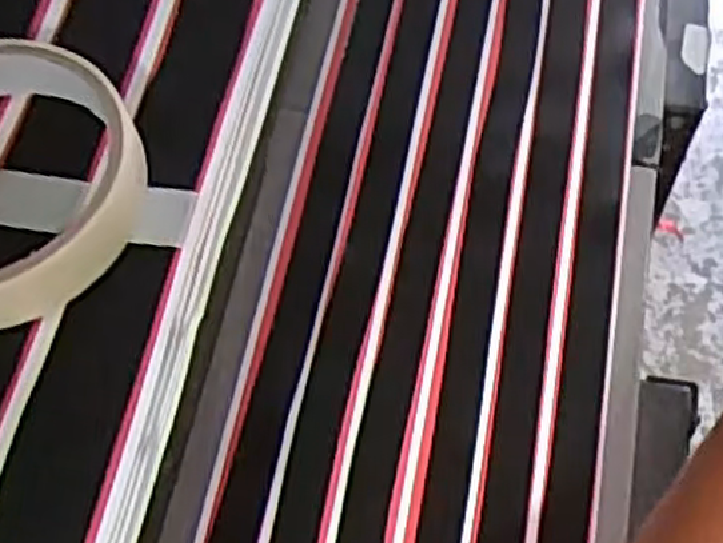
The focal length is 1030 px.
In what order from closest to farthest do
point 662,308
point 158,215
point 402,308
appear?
point 158,215 < point 402,308 < point 662,308

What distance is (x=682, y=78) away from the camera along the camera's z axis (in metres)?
0.72

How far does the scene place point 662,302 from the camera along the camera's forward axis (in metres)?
1.50

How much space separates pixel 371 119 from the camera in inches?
27.67

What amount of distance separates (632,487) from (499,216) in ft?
0.68

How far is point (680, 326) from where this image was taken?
147.3cm

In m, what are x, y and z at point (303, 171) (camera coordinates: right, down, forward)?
(-0.038, -0.066, 0.686)

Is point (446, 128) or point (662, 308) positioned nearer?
point (446, 128)

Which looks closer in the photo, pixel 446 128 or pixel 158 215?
pixel 158 215

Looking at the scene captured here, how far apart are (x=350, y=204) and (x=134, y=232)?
1.290 feet

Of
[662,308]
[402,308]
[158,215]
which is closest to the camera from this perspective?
[158,215]

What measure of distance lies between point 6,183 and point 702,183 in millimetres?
1439

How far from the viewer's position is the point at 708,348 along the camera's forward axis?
1455 millimetres

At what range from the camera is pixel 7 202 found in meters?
0.30

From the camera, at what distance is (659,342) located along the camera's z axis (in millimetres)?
1470

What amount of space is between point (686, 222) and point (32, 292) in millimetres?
1411

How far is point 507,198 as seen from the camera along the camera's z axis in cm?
69.6

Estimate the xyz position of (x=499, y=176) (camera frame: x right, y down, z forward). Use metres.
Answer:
(0.093, -0.064, 0.694)

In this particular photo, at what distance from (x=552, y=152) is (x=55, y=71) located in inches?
18.18

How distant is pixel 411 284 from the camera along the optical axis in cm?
67.6

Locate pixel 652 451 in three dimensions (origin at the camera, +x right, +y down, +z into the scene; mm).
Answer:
(167, 103, 582)

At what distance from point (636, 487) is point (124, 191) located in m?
0.38
